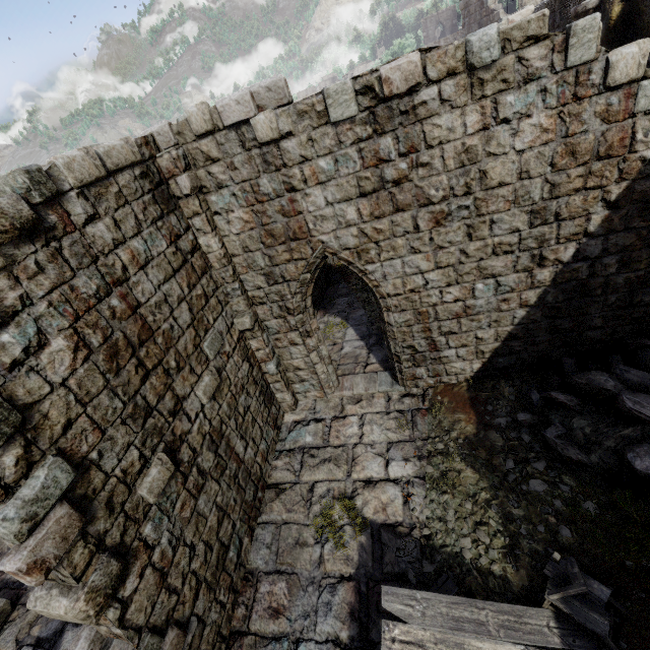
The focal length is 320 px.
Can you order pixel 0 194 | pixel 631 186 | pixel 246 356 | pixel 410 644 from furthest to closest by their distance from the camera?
pixel 246 356, pixel 631 186, pixel 410 644, pixel 0 194

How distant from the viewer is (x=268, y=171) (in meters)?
5.64

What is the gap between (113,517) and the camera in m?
3.99

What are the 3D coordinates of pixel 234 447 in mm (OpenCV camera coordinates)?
(-1825, 2456, 6523)

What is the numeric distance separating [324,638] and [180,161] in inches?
316

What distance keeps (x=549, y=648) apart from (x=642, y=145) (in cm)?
692

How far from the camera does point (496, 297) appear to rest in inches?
253

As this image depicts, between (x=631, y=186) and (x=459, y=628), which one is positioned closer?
(x=459, y=628)

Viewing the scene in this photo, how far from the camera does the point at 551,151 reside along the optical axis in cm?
486

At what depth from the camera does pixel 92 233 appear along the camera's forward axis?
4.29 metres

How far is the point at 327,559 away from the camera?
5.85 meters

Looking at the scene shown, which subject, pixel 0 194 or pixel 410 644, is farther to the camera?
pixel 410 644

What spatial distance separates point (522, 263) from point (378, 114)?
3.64 meters

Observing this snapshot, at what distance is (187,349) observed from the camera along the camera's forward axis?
5645 mm

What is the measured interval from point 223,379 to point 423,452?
4403 millimetres

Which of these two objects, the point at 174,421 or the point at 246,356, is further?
the point at 246,356

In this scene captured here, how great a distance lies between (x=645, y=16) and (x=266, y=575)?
1304 centimetres

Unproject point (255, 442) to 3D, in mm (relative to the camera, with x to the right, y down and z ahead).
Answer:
(-1560, 2631, 7289)

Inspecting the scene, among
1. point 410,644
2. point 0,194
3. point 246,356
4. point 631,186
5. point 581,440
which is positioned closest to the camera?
point 0,194

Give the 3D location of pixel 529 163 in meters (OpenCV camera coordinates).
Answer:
(3.14, -2.48, 4.98)

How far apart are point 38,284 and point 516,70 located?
6598 millimetres

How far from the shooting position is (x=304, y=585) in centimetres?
564

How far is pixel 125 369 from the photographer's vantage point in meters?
4.45
